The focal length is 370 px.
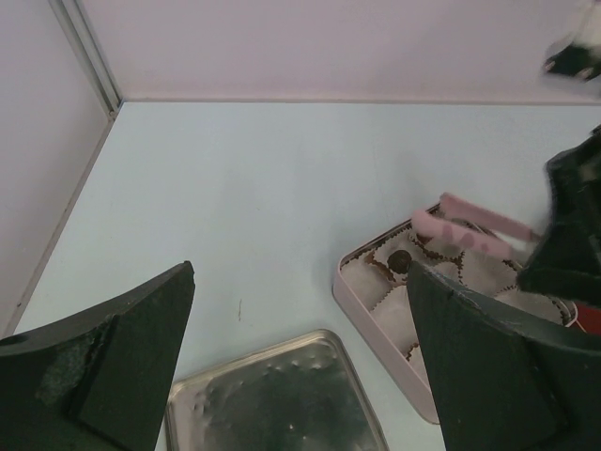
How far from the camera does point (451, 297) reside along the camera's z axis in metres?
0.104

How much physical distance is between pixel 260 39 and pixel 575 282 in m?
0.530

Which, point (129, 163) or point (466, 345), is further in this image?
point (129, 163)

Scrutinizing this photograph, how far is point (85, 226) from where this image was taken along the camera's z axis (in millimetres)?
474

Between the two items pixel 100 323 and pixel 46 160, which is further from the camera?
pixel 46 160

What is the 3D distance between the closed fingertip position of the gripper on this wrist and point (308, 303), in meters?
0.273

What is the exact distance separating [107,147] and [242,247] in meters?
0.295

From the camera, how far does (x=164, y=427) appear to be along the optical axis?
0.337 metres

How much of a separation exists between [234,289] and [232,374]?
0.095 meters

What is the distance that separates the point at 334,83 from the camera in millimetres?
628

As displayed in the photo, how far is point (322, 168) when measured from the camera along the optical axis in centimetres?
54.1

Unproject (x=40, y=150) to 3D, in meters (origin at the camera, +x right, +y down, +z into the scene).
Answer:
(-0.351, -0.104, 0.485)

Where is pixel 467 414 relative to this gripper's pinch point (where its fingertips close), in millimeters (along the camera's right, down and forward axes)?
(45, 31, -54)

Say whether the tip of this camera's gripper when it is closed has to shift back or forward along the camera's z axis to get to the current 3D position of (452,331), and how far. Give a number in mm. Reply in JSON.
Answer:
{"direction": "back", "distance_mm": 46}

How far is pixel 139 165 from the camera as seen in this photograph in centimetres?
54.1

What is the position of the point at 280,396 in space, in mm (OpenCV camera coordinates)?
(-23, 163, 353)

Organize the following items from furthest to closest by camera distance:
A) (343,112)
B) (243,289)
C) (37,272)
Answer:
(343,112) → (37,272) → (243,289)

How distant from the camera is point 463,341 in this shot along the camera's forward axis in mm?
97

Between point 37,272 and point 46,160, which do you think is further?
point 46,160

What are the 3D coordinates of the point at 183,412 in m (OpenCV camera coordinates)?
(-0.114, 0.174, 0.345)

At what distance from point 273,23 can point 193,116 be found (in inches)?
7.67

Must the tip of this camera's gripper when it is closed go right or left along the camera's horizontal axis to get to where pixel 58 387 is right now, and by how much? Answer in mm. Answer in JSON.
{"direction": "left", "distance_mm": 44}

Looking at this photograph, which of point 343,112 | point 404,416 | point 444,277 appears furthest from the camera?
point 343,112

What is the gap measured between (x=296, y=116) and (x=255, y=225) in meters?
0.235

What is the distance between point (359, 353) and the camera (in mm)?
381

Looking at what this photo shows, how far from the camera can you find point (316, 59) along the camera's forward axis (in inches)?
23.47

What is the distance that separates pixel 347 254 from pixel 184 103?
42.8cm
